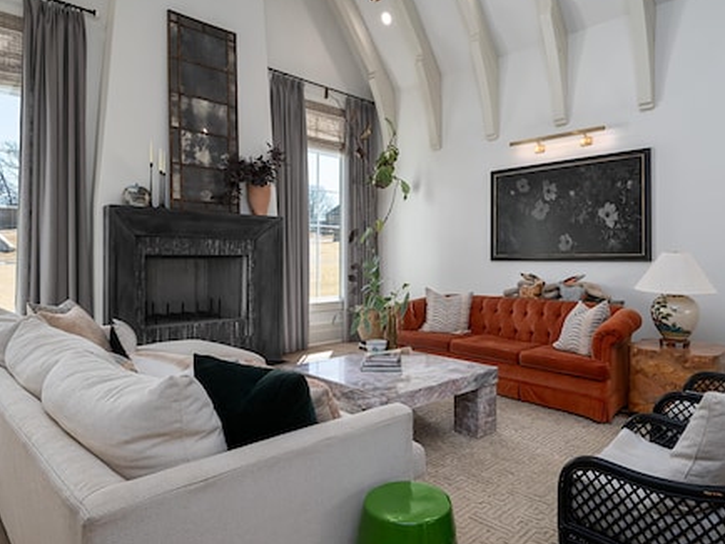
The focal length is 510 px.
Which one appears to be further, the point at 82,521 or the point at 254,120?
the point at 254,120

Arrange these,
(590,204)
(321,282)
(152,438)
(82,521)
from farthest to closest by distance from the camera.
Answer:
(321,282) > (590,204) > (152,438) > (82,521)

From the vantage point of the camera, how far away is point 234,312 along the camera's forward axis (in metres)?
5.20

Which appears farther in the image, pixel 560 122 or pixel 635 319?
pixel 560 122

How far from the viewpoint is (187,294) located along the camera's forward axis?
5052 millimetres

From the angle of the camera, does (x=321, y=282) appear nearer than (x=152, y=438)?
No

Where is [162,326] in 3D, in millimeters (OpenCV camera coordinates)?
(-1786, 474, 4556)

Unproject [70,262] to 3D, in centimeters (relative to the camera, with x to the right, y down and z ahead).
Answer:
(-245, -9, 424)

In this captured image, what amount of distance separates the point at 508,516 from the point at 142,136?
411cm

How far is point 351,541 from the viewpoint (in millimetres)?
1590

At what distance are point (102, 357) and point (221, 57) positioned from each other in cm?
397

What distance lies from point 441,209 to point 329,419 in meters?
5.09

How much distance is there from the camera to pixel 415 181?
22.0ft

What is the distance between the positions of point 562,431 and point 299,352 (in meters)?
3.30

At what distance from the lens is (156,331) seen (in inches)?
178

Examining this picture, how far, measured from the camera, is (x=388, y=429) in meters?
1.66

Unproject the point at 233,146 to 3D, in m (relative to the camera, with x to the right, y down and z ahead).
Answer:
(-1.32, -1.29, 5.07)

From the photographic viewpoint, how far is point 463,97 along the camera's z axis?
20.2ft

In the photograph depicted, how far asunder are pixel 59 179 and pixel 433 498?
13.3 ft

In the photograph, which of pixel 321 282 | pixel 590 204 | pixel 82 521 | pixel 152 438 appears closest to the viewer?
pixel 82 521

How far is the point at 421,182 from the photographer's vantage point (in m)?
6.63

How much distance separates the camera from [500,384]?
4264 millimetres

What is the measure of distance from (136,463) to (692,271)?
3510 millimetres
